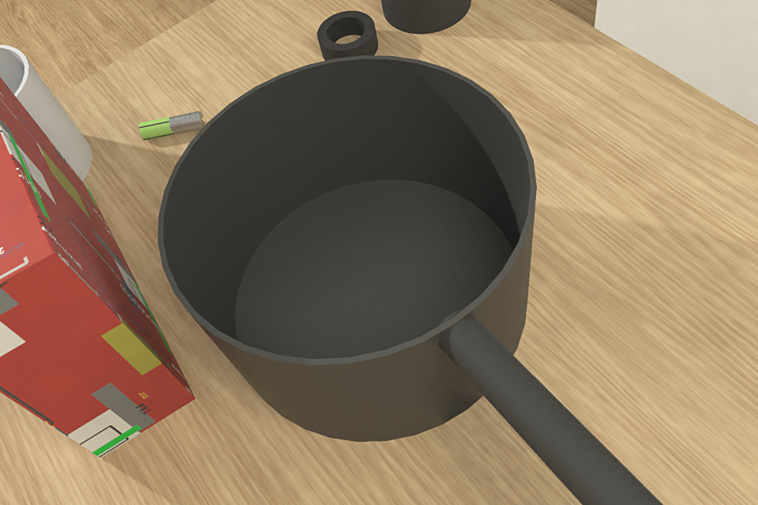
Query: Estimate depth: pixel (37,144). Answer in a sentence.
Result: Along the camera's viewing axis, pixel (37,144) is 45.2 centimeters out.
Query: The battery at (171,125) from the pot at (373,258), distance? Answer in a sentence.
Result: Measured point to point, the battery at (171,125) and the pot at (373,258) are 21.0 centimeters apart.
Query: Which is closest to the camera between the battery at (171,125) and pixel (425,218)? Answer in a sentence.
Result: For the battery at (171,125) versus pixel (425,218), closer to the camera is pixel (425,218).
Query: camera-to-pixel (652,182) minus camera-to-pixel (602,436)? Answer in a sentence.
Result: Taking pixel (602,436) as the reference, pixel (652,182) is farther away by 8.6 centimeters.
